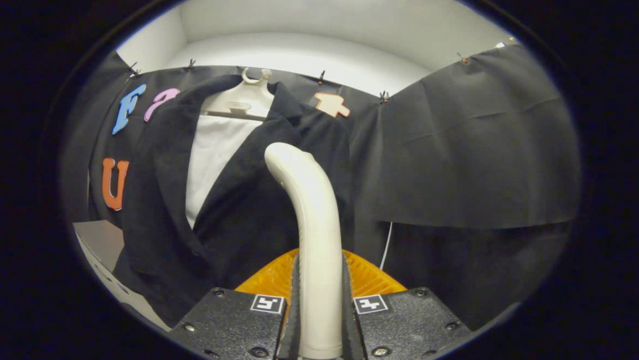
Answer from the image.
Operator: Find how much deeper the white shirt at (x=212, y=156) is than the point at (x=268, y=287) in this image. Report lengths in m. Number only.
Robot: 0.142
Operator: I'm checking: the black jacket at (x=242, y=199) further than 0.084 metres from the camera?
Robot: yes
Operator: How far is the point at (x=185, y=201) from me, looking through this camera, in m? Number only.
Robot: 0.186
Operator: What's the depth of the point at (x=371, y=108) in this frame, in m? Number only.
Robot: 0.867
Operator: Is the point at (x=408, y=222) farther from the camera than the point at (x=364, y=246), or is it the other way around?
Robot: point at (x=364, y=246)
